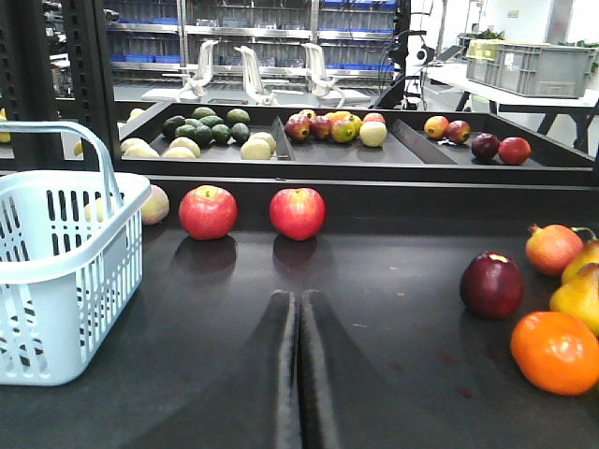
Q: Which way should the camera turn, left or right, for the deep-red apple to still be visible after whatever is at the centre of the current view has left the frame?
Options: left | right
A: left
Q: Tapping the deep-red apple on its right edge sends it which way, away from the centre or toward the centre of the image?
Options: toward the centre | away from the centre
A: away from the centre
